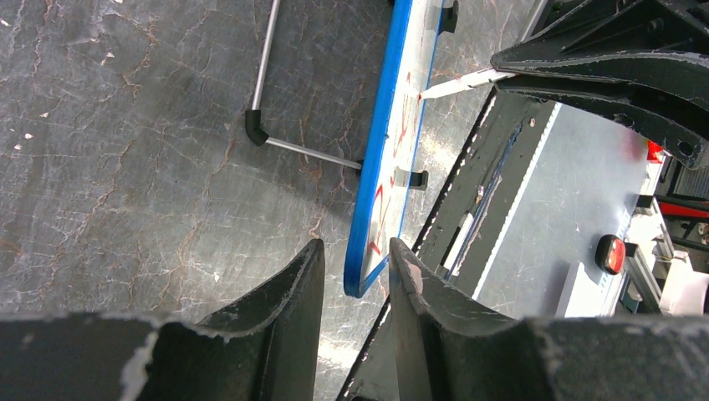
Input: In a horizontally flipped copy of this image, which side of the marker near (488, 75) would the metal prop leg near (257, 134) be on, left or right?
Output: Right.
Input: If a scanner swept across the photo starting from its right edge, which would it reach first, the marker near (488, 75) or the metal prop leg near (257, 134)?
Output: The marker.
